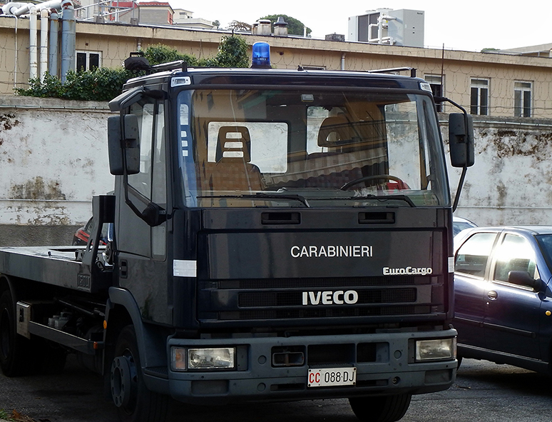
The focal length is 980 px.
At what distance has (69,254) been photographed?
1029cm

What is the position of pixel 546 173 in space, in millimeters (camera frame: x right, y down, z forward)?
(6336, -884, 23042)

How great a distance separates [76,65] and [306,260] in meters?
24.0

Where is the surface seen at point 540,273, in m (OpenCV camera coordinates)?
(2.46, 0.58, 9.15)

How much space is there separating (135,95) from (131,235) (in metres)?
1.04

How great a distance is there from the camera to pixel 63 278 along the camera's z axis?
826 centimetres

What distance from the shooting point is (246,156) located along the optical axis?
672 centimetres

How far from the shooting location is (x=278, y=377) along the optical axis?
6564 millimetres

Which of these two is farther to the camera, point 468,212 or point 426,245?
point 468,212

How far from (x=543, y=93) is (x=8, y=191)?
20.9 meters

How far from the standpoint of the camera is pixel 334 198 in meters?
6.78

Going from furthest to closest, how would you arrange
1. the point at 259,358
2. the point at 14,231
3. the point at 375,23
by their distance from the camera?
the point at 375,23
the point at 14,231
the point at 259,358

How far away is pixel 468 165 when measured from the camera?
23.9 feet

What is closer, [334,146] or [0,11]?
[334,146]

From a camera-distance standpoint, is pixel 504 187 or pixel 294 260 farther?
pixel 504 187

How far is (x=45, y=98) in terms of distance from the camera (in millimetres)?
19872

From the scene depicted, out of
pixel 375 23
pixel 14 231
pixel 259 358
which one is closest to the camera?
pixel 259 358

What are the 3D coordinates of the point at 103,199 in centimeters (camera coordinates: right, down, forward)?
(-136, -9, 767)

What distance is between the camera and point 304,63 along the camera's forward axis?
31.5m

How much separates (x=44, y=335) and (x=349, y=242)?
11.7 feet

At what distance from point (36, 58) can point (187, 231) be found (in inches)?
874

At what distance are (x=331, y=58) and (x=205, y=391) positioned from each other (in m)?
26.0

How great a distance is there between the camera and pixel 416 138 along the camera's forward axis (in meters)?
7.09
